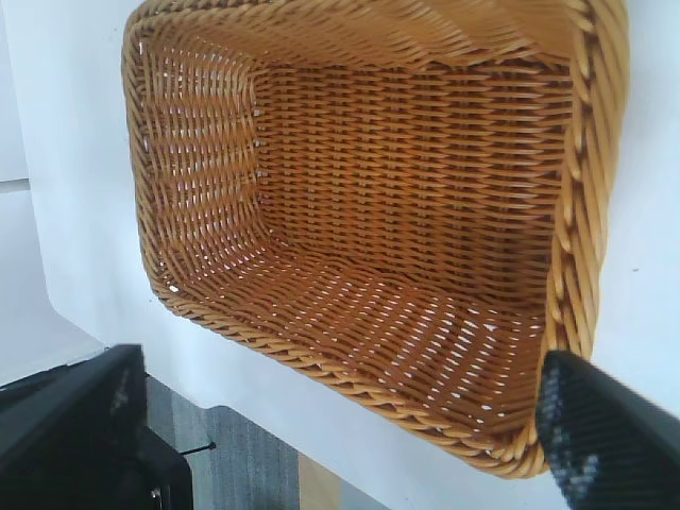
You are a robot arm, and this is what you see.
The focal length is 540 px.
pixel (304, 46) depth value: 29.8 cm.
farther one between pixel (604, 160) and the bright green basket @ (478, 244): Not in frame.
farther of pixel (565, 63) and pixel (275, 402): Pixel (275, 402).
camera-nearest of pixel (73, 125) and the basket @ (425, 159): The basket @ (425, 159).
